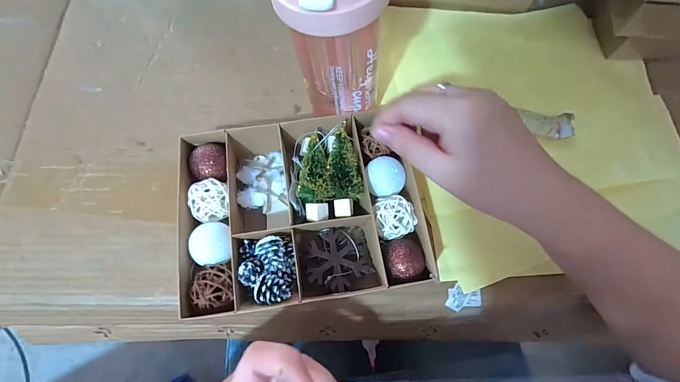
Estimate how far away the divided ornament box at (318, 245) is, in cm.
30.2
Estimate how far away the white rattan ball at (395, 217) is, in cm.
30.6
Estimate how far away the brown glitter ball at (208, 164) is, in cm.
32.3
